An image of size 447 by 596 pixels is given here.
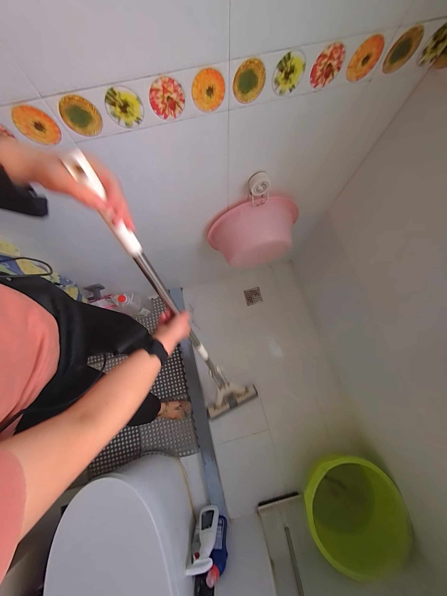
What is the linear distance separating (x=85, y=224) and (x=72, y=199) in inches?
3.27

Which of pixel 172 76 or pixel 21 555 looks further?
pixel 21 555

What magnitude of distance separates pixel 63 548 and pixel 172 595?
0.513 m

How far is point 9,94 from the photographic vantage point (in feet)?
0.999

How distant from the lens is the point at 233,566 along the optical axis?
0.818m

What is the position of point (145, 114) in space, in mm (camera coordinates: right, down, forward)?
(-142, -335, 369)

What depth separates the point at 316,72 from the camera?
378 millimetres

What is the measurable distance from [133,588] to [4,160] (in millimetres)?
1209

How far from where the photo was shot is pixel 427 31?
0.367m

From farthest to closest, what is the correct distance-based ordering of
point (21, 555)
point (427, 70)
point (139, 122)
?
point (21, 555), point (427, 70), point (139, 122)

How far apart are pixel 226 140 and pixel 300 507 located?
5.051ft

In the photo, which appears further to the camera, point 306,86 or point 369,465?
point 369,465

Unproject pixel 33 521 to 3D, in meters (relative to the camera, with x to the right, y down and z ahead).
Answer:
(-0.177, 0.208, 0.188)

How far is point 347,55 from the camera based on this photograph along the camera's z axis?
14.48 inches

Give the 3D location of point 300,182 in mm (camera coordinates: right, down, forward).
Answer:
(236, -353, 617)

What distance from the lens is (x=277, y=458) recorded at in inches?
41.94

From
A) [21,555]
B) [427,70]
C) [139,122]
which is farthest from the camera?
[21,555]

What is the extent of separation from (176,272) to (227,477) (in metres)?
1.091

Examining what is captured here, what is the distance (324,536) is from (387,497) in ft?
1.105

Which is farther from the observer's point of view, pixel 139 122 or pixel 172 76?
pixel 139 122

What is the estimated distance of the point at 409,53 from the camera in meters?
0.392

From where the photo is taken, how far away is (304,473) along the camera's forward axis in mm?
1037

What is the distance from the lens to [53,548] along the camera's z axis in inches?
31.52
